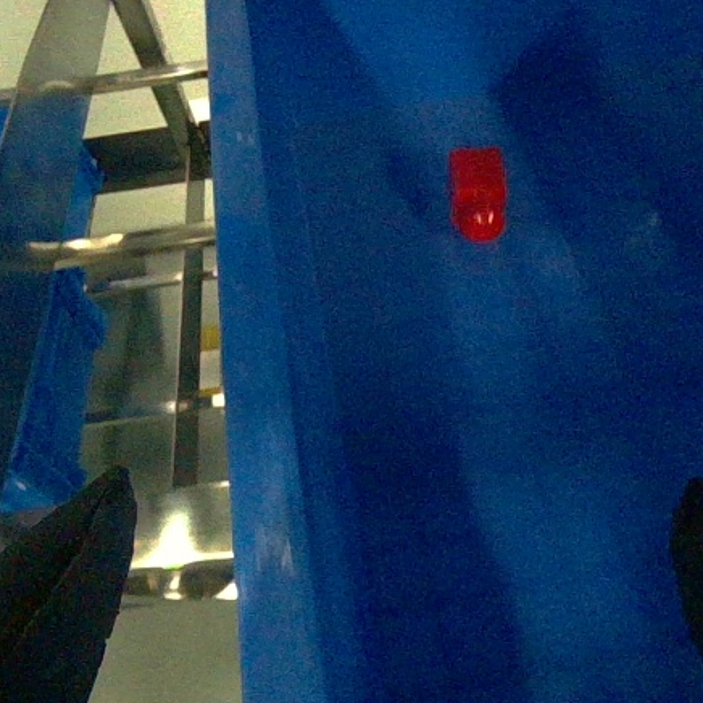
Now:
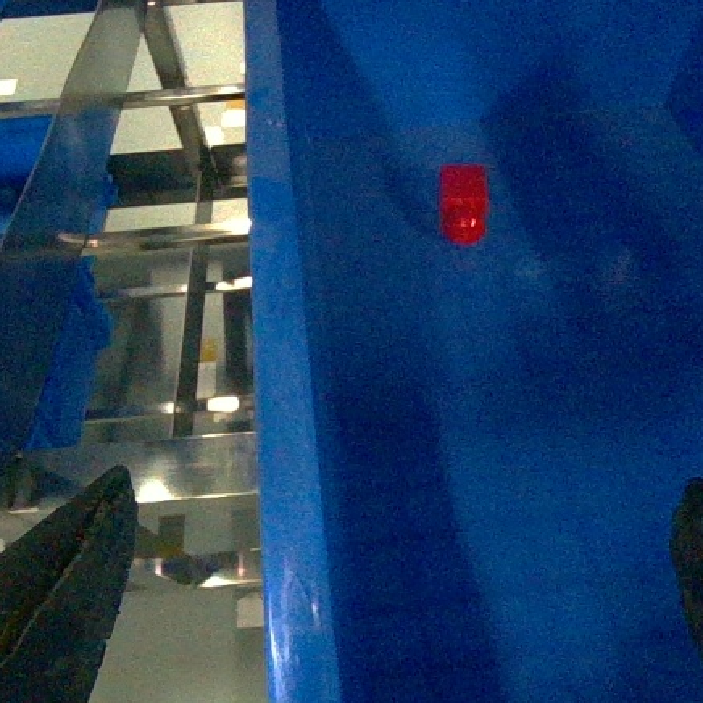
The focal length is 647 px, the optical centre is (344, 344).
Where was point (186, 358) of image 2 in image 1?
[185, 353]
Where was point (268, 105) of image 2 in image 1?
[237, 115]
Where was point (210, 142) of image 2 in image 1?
[197, 118]
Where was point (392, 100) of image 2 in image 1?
[389, 73]
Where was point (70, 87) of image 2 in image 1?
[27, 78]
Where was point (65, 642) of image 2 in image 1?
on the gripper
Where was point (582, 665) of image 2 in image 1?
out of view
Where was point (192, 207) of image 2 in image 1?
[182, 188]
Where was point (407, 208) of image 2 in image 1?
[411, 199]
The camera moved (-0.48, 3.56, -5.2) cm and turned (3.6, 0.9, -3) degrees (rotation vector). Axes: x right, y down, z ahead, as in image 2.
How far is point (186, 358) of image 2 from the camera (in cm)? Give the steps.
Same point in image 1: (185, 353)
Lens distortion: small
Corrected for the turn = (185, 353) rotated by (-3.6, -0.9, 3) degrees = (172, 385)
Shift in y = 385 - 358 = 27 px
Pixels from centre = 385 - 344 = 41 px
Depth = (focal length * move down - pixels from centre * move ahead) / shift = (647 * 3.56 - 41 * (-5.2)) / 27 = (2303.32 - (-213.2)) / 27 = 2516.52 / 27 = 93.2 cm
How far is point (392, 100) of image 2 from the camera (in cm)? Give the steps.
Same point in image 1: (389, 73)
Lens distortion: small
Corrected for the turn = (389, 73) rotated by (-3.6, -0.9, 3) degrees = (391, 122)
Shift in y = 122 - 100 = 22 px
Pixels from centre = 122 - 344 = -222 px
Depth = (focal length * move down - pixels from centre * move ahead) / shift = (647 * 3.56 - (-222) * (-5.2)) / 22 = (2303.32 - 1154.4) / 22 = 1148.92 / 22 = 52.2 cm
